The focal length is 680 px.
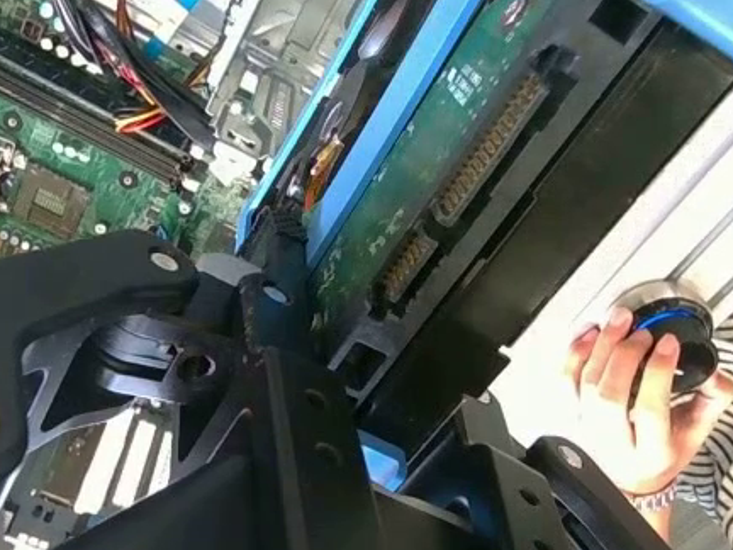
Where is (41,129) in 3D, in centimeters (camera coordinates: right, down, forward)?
(-19.5, -8.8, 39.2)

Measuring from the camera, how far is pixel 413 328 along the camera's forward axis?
11.7 centimetres

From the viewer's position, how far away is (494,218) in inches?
4.32

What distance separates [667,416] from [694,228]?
127mm

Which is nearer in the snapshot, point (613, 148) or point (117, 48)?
point (613, 148)

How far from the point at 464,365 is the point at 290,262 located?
0.046 metres

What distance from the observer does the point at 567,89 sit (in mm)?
102

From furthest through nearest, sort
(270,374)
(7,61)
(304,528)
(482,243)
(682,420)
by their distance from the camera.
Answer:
1. (682,420)
2. (7,61)
3. (482,243)
4. (270,374)
5. (304,528)

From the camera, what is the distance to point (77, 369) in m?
0.096

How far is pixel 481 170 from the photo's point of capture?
109mm

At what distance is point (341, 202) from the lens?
0.145 metres

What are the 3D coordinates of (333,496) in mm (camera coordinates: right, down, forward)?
(-4, 25, 74)

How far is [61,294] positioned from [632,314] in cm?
45.1

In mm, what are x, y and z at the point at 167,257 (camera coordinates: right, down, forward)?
(-33, -3, 108)

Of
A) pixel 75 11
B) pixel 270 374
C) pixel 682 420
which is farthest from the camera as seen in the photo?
pixel 682 420

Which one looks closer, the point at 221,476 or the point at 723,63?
the point at 221,476

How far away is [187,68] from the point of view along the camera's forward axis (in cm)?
38.8

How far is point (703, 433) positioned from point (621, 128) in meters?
0.459

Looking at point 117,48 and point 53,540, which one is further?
point 53,540

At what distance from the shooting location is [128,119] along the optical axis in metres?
0.330

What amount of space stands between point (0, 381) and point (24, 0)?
365mm

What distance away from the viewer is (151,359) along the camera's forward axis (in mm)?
101

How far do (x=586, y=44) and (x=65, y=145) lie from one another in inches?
14.48
